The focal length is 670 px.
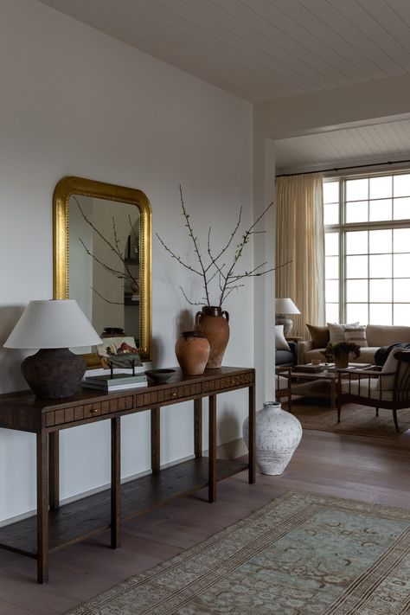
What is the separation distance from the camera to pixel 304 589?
3094mm

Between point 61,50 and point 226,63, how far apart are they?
1348mm

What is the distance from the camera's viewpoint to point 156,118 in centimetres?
479

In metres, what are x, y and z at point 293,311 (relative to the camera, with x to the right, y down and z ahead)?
(1.37, 0.07, 10.38)

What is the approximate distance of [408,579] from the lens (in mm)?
3193

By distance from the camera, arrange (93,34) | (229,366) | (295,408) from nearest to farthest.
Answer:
(93,34) < (229,366) < (295,408)

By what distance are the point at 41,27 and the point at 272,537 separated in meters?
3.18

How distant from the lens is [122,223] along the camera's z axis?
4461 millimetres

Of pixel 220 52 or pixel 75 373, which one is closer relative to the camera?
pixel 75 373

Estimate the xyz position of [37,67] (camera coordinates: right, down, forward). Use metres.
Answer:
(-0.95, -1.37, 3.84)

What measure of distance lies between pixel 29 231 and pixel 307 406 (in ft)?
16.7

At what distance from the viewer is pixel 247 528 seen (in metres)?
3.89

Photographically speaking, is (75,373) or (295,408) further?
(295,408)

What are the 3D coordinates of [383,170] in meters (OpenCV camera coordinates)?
(2.81, -2.15, 10.59)

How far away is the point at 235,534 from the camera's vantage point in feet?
12.5

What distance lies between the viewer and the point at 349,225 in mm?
11078

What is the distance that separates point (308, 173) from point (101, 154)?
738 cm

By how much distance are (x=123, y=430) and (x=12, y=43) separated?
8.06 ft

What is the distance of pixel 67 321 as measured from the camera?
3.39 m

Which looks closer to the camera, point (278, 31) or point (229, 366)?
point (278, 31)

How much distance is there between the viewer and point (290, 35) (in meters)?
4.36

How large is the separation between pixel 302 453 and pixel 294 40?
329 cm

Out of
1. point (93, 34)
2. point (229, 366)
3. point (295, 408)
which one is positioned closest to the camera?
point (93, 34)
